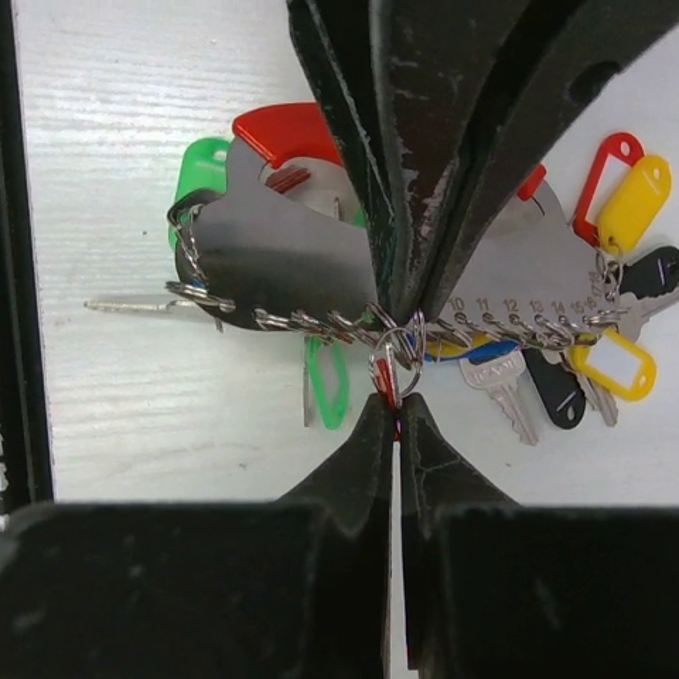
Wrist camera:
### To centre the yellow tag at 630,211 in the photo, should the camera be panned left or right?
right

### To look directly at the yellow tag at 630,211, should a person facing the camera head-on turn left or right?
left

